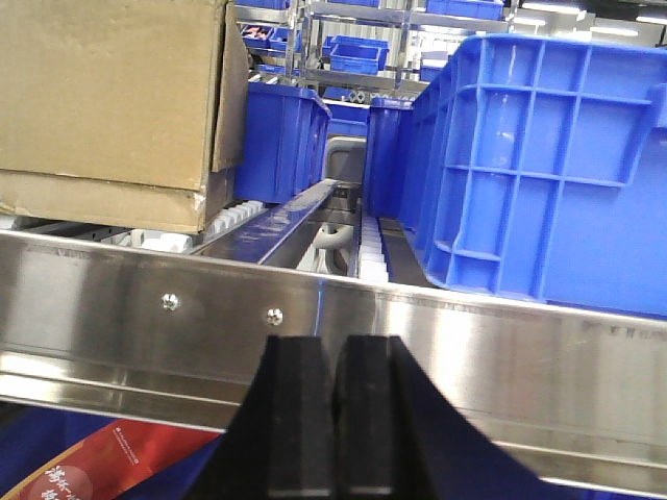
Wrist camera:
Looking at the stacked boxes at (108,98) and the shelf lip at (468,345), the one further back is the stacked boxes.
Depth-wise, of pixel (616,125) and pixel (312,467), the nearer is pixel (312,467).
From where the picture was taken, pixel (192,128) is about 43.8 cm away.
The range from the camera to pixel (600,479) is 27.4 cm.
